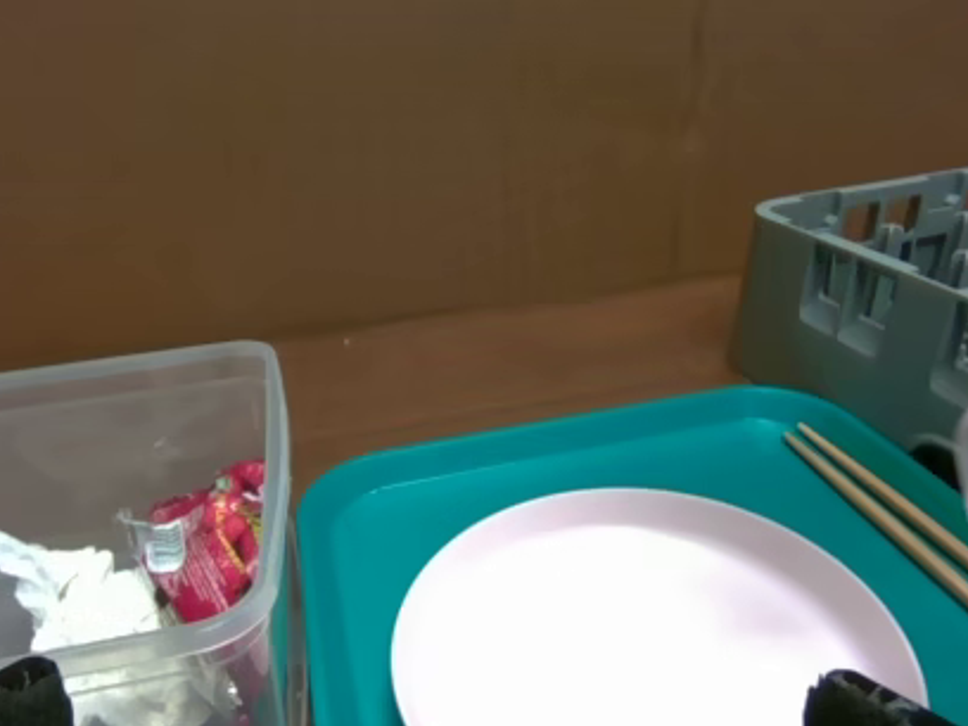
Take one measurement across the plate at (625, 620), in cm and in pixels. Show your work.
Actual size ≈ 18.3 cm
Opposite edges: (392, 673), (919, 668)
Size in the image = √((919 - 392)² + (673 - 668)²) = 527 px
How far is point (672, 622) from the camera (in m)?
0.31
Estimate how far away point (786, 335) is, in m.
0.46
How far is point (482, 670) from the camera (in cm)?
29.4
